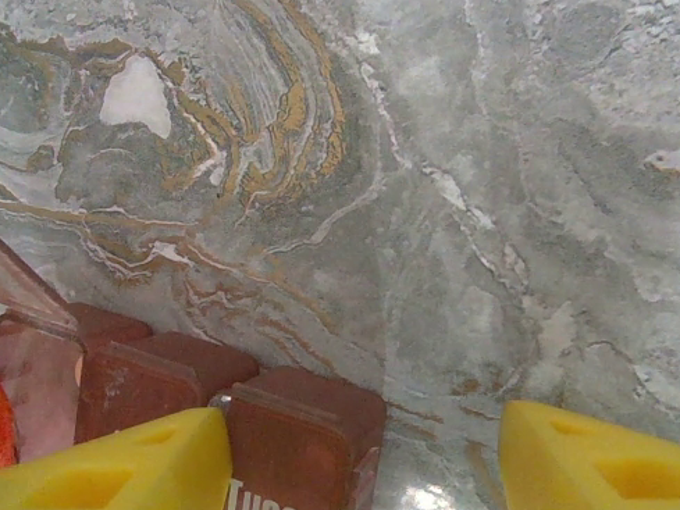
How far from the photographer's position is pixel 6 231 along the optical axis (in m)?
0.15

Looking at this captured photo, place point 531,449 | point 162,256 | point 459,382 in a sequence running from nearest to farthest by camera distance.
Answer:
point 531,449 → point 459,382 → point 162,256

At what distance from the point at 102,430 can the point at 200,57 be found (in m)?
0.08

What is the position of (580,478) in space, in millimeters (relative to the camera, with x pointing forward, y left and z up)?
(66, -29, -27)

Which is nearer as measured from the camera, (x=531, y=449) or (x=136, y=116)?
(x=531, y=449)

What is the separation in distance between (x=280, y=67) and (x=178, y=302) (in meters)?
0.06

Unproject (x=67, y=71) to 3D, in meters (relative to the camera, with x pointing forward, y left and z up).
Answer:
(0.135, 0.068, 0.046)

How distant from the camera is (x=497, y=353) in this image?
0.10 meters

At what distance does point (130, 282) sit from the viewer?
13.2 cm

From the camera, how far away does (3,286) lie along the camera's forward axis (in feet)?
0.35

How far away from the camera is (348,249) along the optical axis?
0.11 m

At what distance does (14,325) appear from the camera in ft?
0.38

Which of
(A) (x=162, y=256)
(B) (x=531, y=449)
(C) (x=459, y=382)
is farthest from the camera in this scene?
(A) (x=162, y=256)

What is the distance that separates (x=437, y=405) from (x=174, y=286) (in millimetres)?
65

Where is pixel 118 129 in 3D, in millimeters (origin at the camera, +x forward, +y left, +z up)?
(130, 53, 30)

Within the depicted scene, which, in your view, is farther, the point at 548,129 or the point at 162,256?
the point at 162,256

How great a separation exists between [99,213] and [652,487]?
0.411 ft

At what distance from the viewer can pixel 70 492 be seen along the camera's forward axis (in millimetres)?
74

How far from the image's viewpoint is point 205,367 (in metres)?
0.11

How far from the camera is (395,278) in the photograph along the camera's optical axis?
0.350 ft

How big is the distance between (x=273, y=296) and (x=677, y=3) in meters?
0.09

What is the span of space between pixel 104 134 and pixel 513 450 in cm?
11.3

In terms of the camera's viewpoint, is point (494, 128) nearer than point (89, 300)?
Yes
